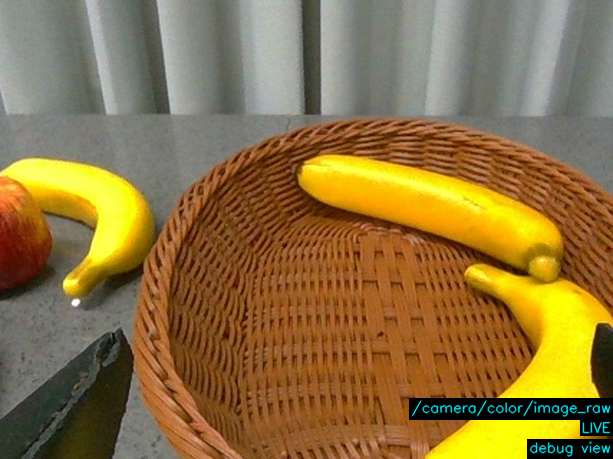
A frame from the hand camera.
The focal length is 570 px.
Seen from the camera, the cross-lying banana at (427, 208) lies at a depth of 38 cm.
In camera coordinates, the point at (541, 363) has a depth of 26 cm.
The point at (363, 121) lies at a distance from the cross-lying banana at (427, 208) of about 10 cm.
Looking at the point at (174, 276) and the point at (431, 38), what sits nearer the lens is the point at (174, 276).
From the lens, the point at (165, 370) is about 23 cm away.
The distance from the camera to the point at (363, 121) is 44 cm.
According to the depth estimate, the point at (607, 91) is 67 cm from the camera.
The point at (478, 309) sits 34 cm from the camera.
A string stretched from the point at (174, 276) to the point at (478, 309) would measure 18 cm.
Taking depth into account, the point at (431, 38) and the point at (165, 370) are 53 cm apart.
